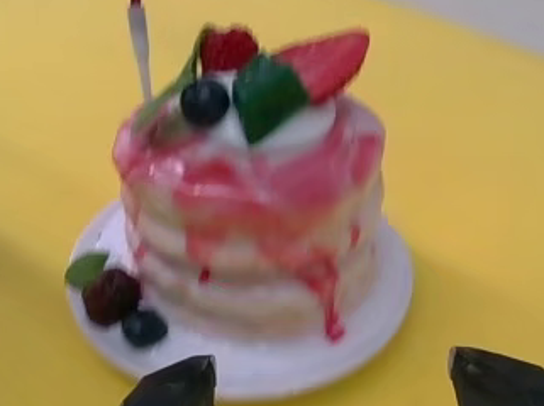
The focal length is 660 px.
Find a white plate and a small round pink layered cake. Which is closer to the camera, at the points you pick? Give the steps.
White plate: at (255, 373), depth ≈ 20.4 cm
Small round pink layered cake: at (251, 163), depth ≈ 18.3 cm
Comparison: 18.3 < 20.4
Answer: small round pink layered cake
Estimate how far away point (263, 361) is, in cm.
20.6
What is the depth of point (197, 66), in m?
0.202
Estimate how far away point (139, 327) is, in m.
0.211
